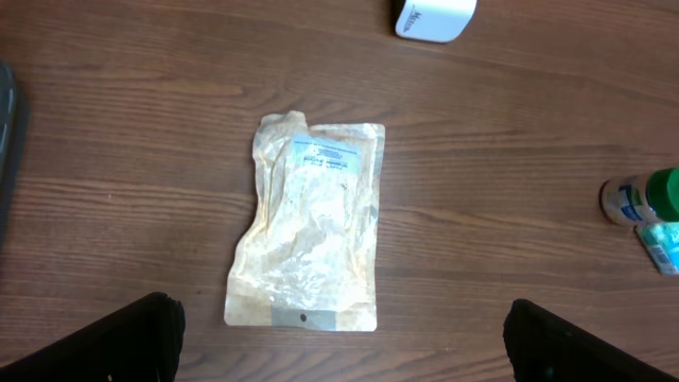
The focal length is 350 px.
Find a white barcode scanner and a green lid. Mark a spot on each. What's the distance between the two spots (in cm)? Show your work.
White barcode scanner: at (432, 20), depth: about 41.6 cm
Green lid: at (659, 179), depth: about 41.8 cm
Offset across the image: about 34.0 cm
Depth offset = 41.8 - 41.6 = 0.2 cm
Distance = sqrt(offset across the image^2 + depth offset^2) = sqrt(34.0^2 + 0.2^2) = 34.0 cm
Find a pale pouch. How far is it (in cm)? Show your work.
Position in the image: (300, 284)
Opposite edges: (255, 218), (377, 224)
Apparent size = sqrt((377 - 255)^2 + (224 - 218)^2) = 122 px
Actual size: about 13.1 cm
Distance from the camera = focal length * actual size / apparent size = 350 * 13.1 / 122 = 37.6 cm
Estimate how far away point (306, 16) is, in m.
0.42
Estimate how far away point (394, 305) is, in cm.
39.0
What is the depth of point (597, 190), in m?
0.48
